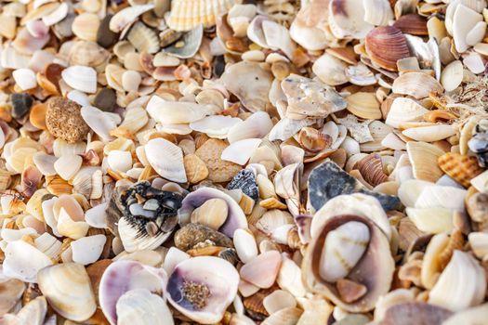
what's the real distance the elongated shell at (361, 273) to the ridged shell at (387, 46)
Give it in cm. Format: JSON -> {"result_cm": 10.0}
Tell me if the white shell at (343, 250) is nearer to the camera than 50cm. Format: JSON -> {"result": true}
Give me the depth of the black stone at (340, 185). Give it in cm. Format: JSON -> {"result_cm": 25.0}
Kindly provide the distance between the surface at (366, 208) and the cockle shell at (457, 288). Give it in cm. Format: JSON -> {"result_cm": 3.8}
depth of the elongated shell at (361, 273)
Give it in cm. Format: JSON -> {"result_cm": 22.9}
So how far away from us is the surface at (395, 146) in this picture? Give it in cm. Format: JSON -> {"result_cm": 27.5}
